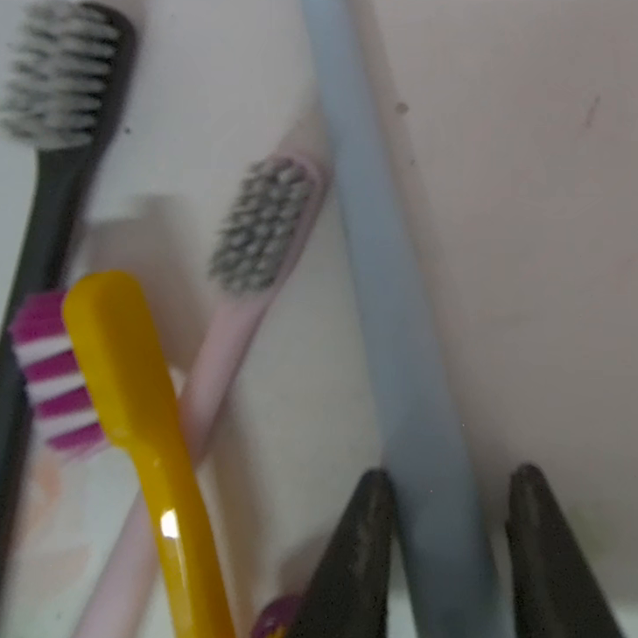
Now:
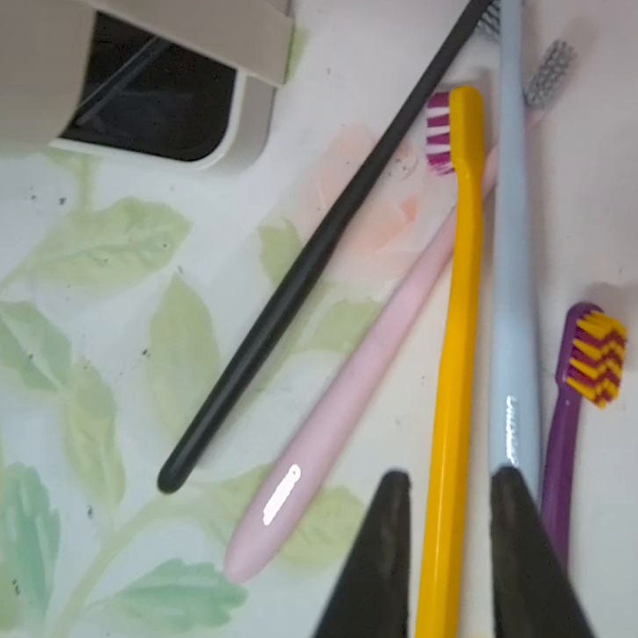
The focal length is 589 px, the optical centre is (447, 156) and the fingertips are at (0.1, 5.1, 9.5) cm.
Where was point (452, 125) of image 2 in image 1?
[86, 364]
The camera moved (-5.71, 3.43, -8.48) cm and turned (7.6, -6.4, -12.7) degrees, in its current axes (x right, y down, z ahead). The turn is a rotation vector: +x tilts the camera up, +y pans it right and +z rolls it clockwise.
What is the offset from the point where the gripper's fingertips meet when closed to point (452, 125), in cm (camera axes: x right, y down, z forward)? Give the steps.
Match in image 1: (86, 364)
Lens distortion: small
Without the rotation = (86, 364) rotated by (-7.6, 6.4, 12.7) degrees = (113, 361)
Parallax in x = 113 - 452 = -339 px
Pixels from centre = 113 - 447 = -334 px
Depth = (focal length · move right - pixels from centre · move ahead) / parallax = (589 · (-5.71) - (-334) · (-8.48)) / (-339) = (-3363.19 - 2832.32) / (-339) = -6195.51 / (-339) = 18.3 cm
Right of the camera = (x - centre x) · depth / focal length = (452 - 447) · 18.3 / 589 = 0.2 cm
Down from the camera = (y - centre y) · depth / focal length = (125 - 156) · 18.3 / 589 = -1.0 cm
Offset = (right, down, depth) - fingertips = (0.2, -1.0, 18.3) - (0.1, 5.1, 9.5) = (0.1, -6.1, 8.8) cm
Between the fingers? no
